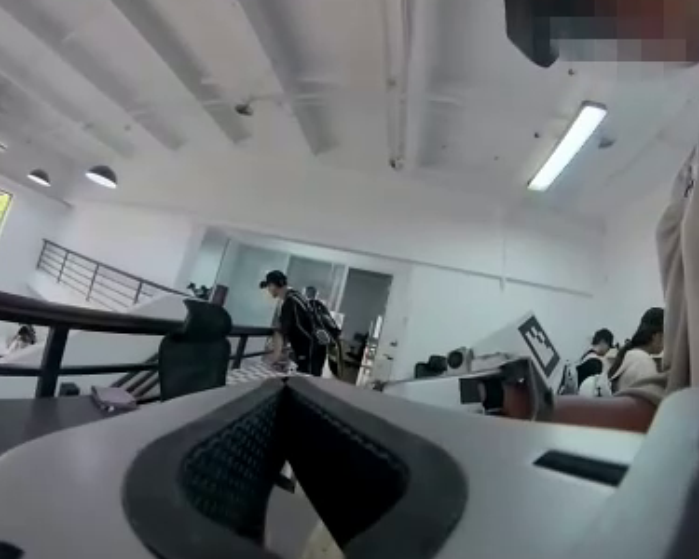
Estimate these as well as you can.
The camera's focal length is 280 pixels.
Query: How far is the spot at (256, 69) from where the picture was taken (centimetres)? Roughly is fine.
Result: The depth is 268 cm.
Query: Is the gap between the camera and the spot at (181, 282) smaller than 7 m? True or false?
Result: true
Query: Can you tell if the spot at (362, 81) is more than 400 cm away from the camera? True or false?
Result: false
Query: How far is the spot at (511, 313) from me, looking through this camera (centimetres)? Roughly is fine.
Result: Estimated at 346 cm.
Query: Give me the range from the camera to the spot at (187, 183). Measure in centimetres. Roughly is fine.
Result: Estimated at 441 cm.
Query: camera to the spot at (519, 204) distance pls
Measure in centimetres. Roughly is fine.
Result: Roughly 364 cm.
